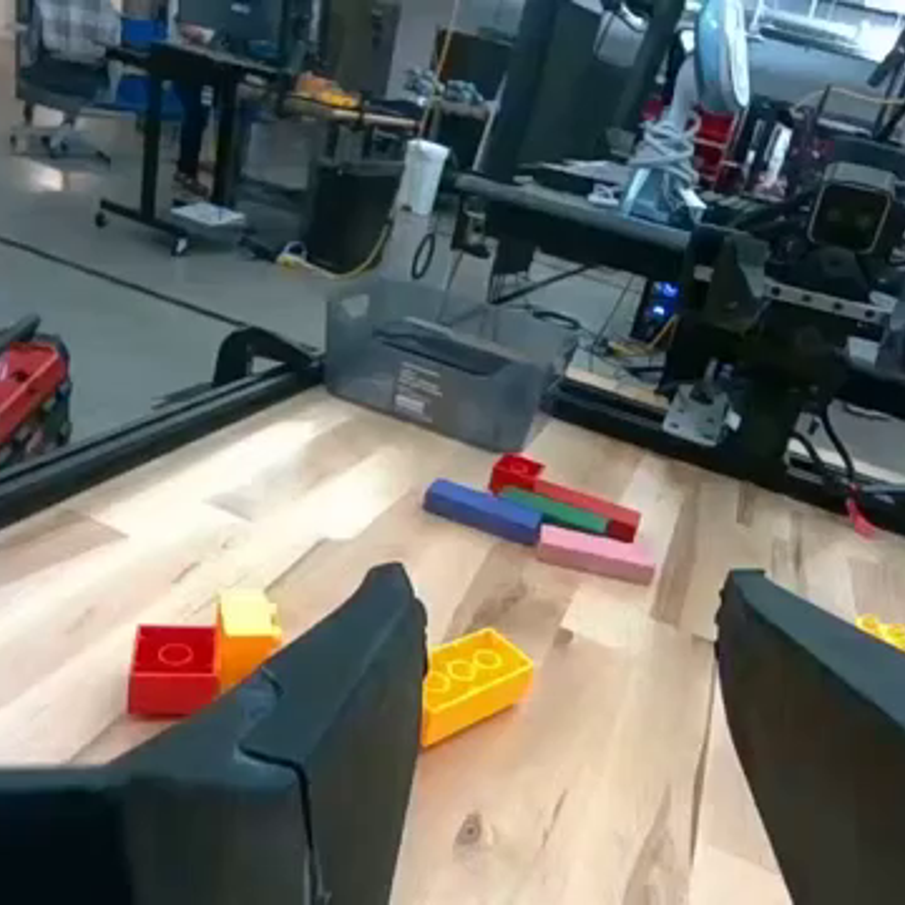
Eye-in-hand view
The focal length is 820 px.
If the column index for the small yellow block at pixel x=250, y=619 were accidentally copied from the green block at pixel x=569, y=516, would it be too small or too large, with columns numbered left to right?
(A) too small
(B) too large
(B)

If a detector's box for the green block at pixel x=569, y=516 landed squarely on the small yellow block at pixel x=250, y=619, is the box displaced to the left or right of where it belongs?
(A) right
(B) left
(B)

